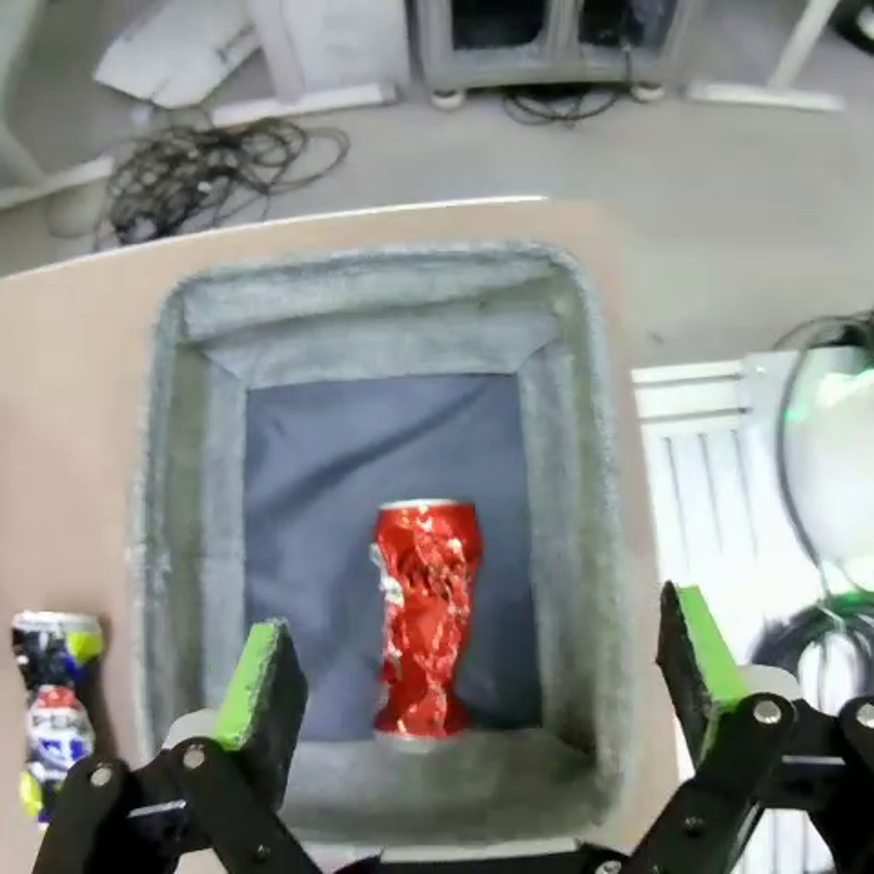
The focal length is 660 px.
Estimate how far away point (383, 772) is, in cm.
32.5
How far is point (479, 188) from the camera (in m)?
1.37
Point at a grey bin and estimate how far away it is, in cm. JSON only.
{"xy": [501, 310], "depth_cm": 35.6}
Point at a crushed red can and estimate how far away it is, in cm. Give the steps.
Location: (428, 541)
Edge pixels: (426, 499), (426, 738)
Size in the image = 738 - 499 = 239 px
True size ~ 11.4 cm
Depth = focal length * true size / size in the image = 660 * 11.4 / 239 = 31.5 cm
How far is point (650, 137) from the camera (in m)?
1.42
